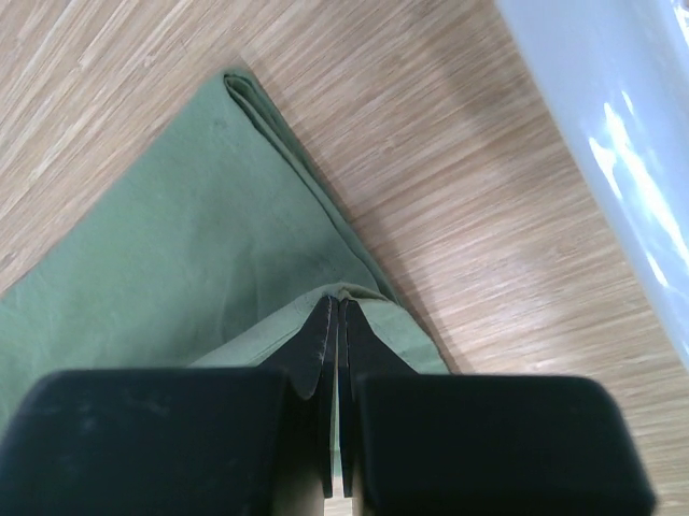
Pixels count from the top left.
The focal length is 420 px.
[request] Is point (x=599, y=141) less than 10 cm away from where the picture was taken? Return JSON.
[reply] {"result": false}
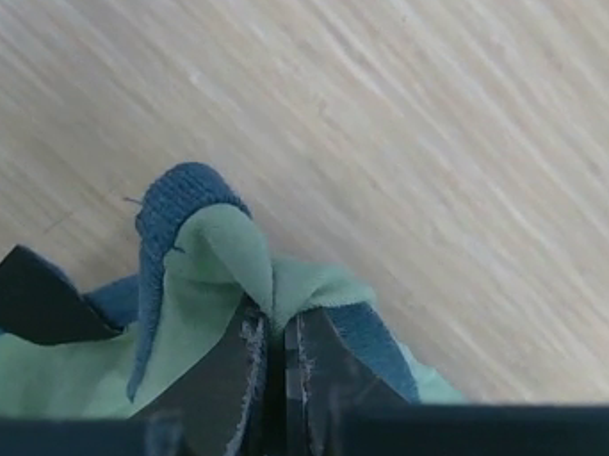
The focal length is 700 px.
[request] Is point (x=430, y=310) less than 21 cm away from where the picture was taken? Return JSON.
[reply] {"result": false}
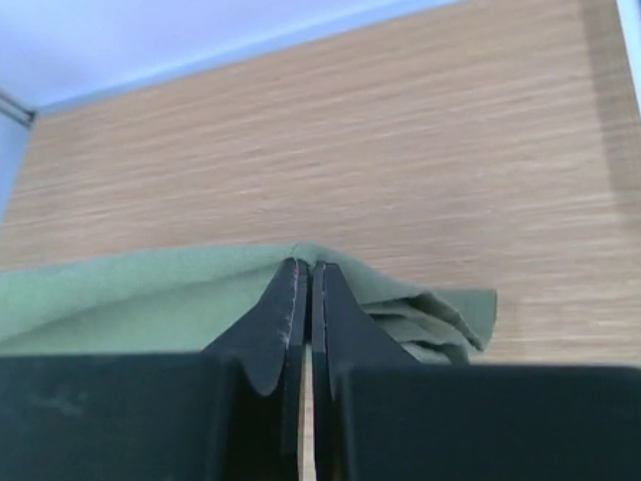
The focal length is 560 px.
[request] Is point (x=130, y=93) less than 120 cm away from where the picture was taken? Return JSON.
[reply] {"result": true}
